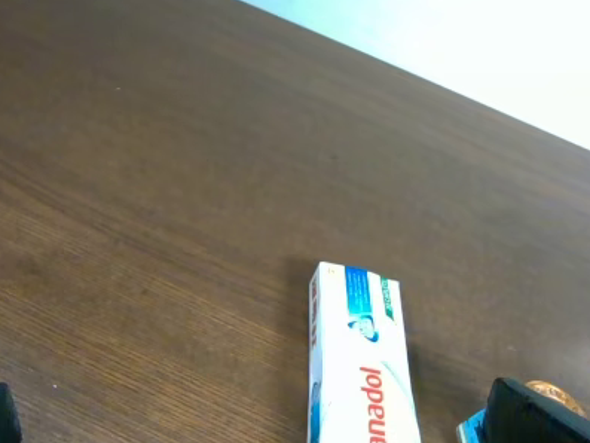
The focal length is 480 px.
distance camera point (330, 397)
About 22.5 centimetres.
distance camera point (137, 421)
About 21.2 centimetres.
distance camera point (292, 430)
About 23.4 centimetres.
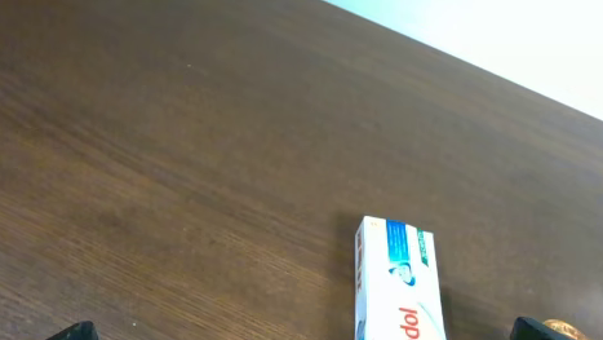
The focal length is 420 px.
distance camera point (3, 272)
About 22.0 centimetres.
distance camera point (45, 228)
About 24.4 centimetres.
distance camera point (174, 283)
About 24.0 centimetres.
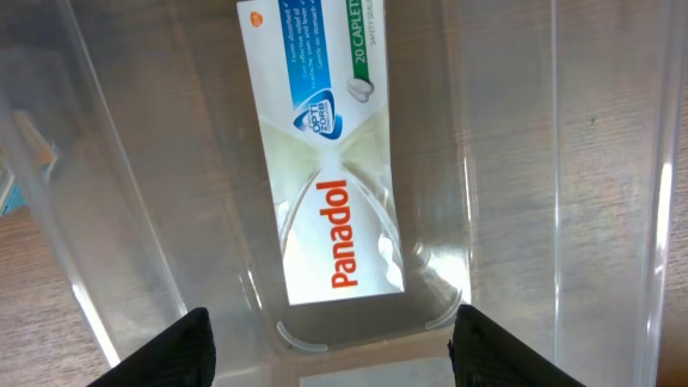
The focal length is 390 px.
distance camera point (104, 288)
About 19.3 centimetres.
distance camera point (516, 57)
About 17.3 centimetres.
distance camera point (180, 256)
About 19.0 centimetres.
